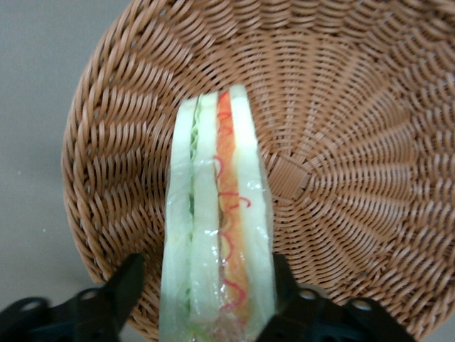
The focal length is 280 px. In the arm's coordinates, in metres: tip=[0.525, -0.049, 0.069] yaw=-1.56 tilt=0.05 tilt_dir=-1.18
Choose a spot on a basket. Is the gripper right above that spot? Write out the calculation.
Basket: pixel (348, 80)
Spot straight below the gripper: (208, 263)
Offset right in the picture ≈ 0.103 m
Offset up in the picture ≈ 0.113 m
Picture right, in the arm's axes = (cos(yaw), sin(yaw)) = (cos(-1.56), sin(-1.56)) = (0.011, -1.000)
Picture up, in the arm's axes = (-sin(yaw), cos(yaw)) = (1.000, 0.011)
Move = offset right × picture right + offset up × picture up = 0.103 × (0.011, -1.000) + 0.113 × (1.000, 0.011) = (0.114, -0.102) m
Target = tip + move = (0.525, -0.049) + (0.114, -0.102) = (0.639, -0.151) m
Distance to move = √(0.114² + (-0.102)²) = 0.153 m
Lined up (within 0.02 m)? 0.153 ≥ 0.02, so no
